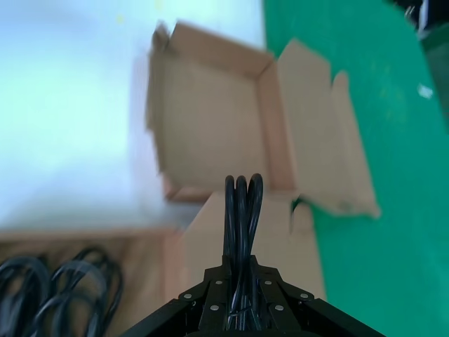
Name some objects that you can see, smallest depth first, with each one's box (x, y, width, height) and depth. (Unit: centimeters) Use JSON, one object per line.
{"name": "open cardboard box", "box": [0, 229, 186, 107], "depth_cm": 31.8}
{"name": "open cardboard box", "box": [147, 23, 233, 193], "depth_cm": 43.2}

